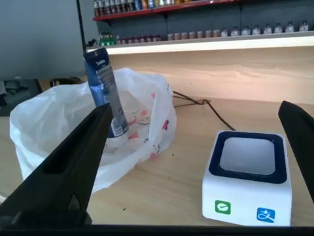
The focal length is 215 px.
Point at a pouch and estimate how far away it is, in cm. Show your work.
Location: (104, 82)
Endpoints: (93, 51), (117, 137)
Size in pixels = sqrt((117 - 93)**2 + (137 - 51)**2) = 89 px
Real size ~ 17.4 cm
Distance = focal length * real size / size in pixels = 215 * 17.4 / 89 = 42.0 cm
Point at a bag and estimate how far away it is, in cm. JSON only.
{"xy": [59, 124], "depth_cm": 41.1}
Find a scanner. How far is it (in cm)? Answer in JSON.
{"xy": [248, 174], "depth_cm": 24.3}
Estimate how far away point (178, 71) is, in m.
0.673
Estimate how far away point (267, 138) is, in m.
0.302
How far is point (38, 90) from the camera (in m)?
0.781
